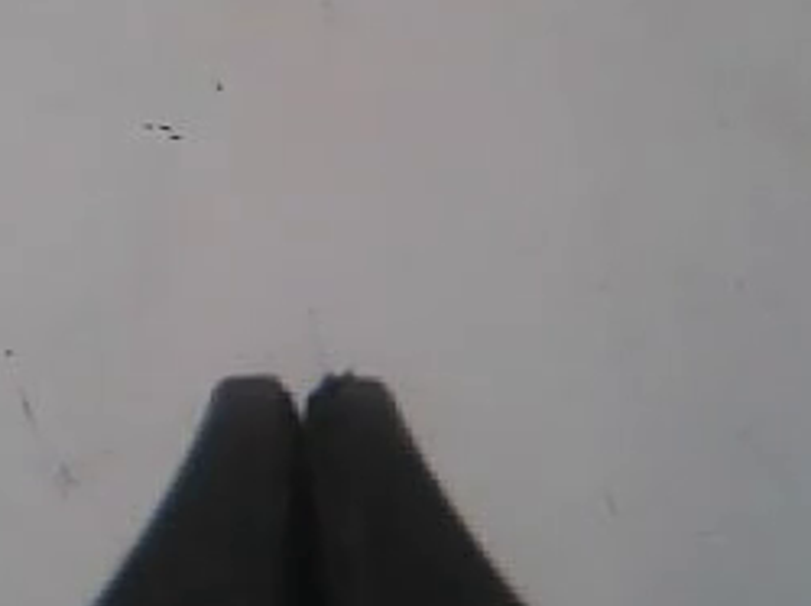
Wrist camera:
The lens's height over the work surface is 23.5 cm.
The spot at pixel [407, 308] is 0.0 cm above the work surface.
